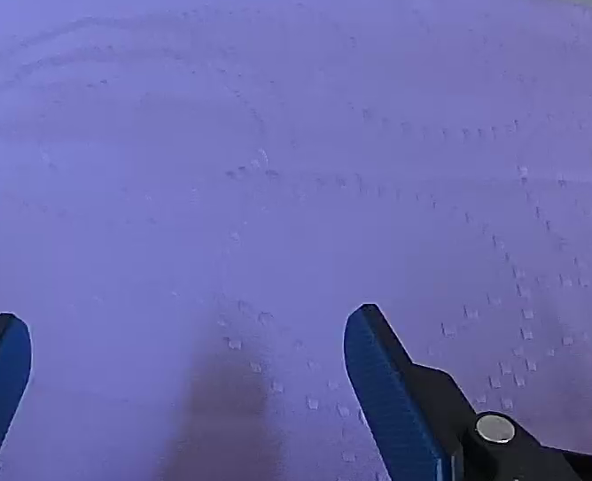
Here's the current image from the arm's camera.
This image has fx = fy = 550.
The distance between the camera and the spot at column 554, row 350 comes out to 15 cm.
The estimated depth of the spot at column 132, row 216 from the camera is 19 cm.
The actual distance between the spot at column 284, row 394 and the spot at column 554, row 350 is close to 8 cm.
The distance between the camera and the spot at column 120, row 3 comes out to 29 cm.
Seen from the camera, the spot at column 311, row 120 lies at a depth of 22 cm.
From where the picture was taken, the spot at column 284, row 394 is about 15 cm away.
